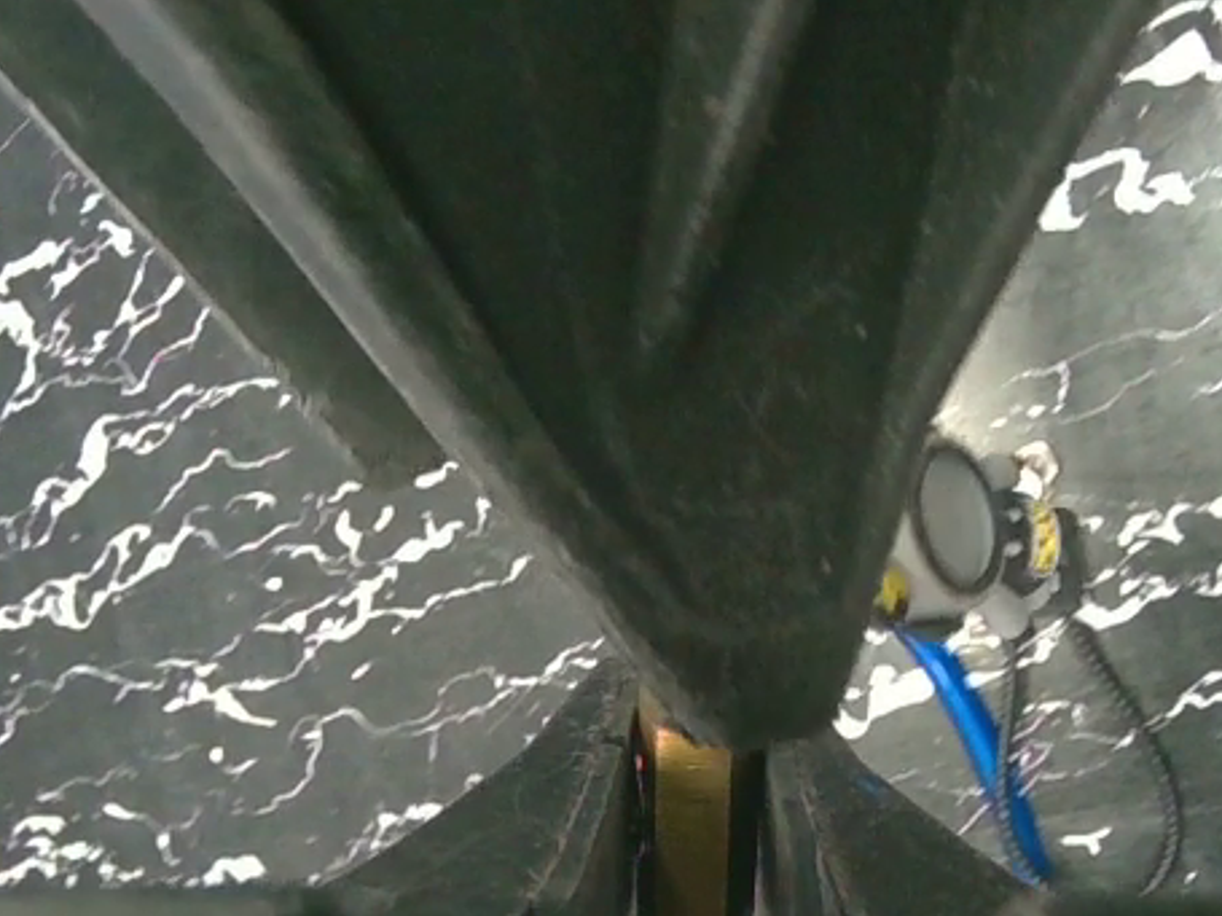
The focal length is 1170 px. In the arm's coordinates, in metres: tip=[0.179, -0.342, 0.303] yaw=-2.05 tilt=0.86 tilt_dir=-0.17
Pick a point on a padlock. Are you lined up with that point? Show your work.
Padlock: pixel (691, 834)
Spot straight below the gripper: (966, 546)
Gap right in the image ≈ 0.013 m (as if seen from straight overhead; perspective puts the point's pixel left of the landing spot)
Gap up in the image ≈ -0.007 m
Image right, in the arm's axes = (cos(yaw), sin(yaw)) = (cos(-2.05), sin(-2.05)) = (-0.461, -0.887)
Image up, in the arm's axes = (-sin(yaw), cos(yaw)) = (0.887, -0.461)
Move = gap right * image right + gap up * image up = 0.013 * (-0.461, -0.887) + (-0.007) * (0.887, -0.461) = (-0.012, -0.008) m
Goal = tip + move = (0.179, -0.342) + (-0.012, -0.008) = (0.167, -0.350) m
Length of the move = sqrt((-0.012)^2 + (-0.008)^2) = 0.014 m
Lined up (within 0.02 m)? 0.014 < 0.02, so yes
